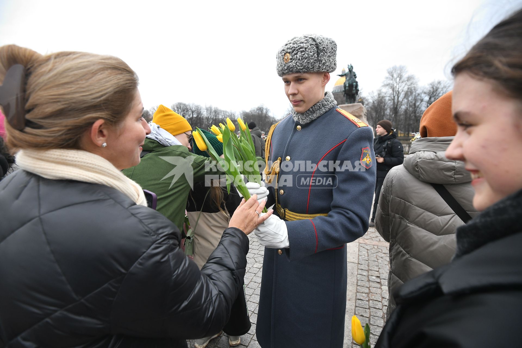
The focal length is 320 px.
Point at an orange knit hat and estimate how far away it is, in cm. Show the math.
Location: (439, 119)
Endpoints: (431, 136), (450, 90)
Apparent size = sqrt((450 - 431)^2 + (136 - 90)^2) = 50 px
True size ≈ 20.2 cm
Distance from the camera = focal length * true size / apparent size = 320 * 20.2 / 50 = 129.3 cm
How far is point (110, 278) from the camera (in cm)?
73.9
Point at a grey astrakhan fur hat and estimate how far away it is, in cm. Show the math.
Location: (307, 55)
Endpoints: (277, 60), (336, 50)
Apparent size = sqrt((336 - 277)^2 + (60 - 50)^2) = 60 px
True size ≈ 23.8 cm
Distance from the camera = focal length * true size / apparent size = 320 * 23.8 / 60 = 126.9 cm
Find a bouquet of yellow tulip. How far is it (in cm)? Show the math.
Location: (233, 154)
Endpoints: (213, 124), (265, 211)
Apparent size = sqrt((265 - 213)^2 + (211 - 124)^2) = 101 px
True size ≈ 37.4 cm
Distance from the camera = focal length * true size / apparent size = 320 * 37.4 / 101 = 118.5 cm
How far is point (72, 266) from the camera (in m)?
0.732
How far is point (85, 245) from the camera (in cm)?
73.2
